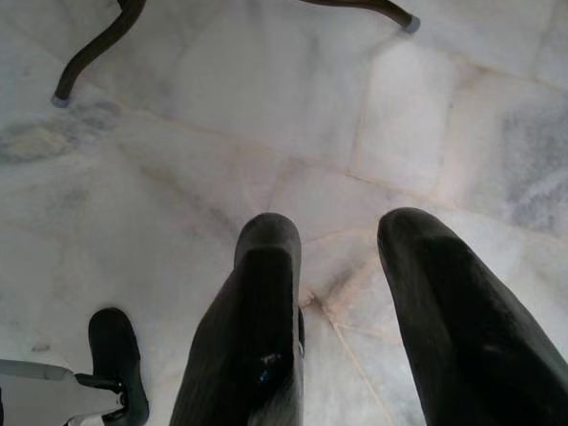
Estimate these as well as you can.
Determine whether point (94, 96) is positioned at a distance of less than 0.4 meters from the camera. no
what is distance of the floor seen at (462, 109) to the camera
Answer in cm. ~65.4 centimeters
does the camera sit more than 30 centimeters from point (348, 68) yes
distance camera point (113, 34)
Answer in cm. ~55.3 centimeters
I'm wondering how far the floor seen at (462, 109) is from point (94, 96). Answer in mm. ~639 millimeters
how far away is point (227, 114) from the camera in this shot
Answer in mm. ~666 millimeters
